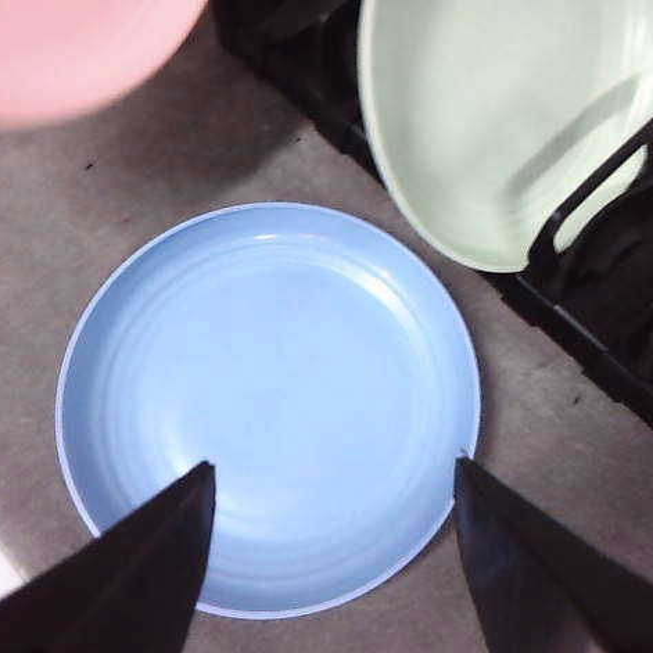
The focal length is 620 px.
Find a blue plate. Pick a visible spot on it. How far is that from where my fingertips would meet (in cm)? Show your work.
Where the fingertips would meet: pixel (336, 480), depth ≈ 12.3 cm
Blue plate: pixel (272, 401), depth ≈ 31.7 cm
Forward = object depth - fingertip depth = 31.7 - 12.3 = 19.4 cm
Right of the fingertips ≈ -3.1 cm
Down from the fingertips ≈ 0.6 cm
Straight-line distance = √(forward² + right² + down²) = √(19.4² + (-3.1)² + 0.6²) = 19.7 cm
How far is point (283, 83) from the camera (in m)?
0.37
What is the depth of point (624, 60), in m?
0.33
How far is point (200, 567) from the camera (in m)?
0.11
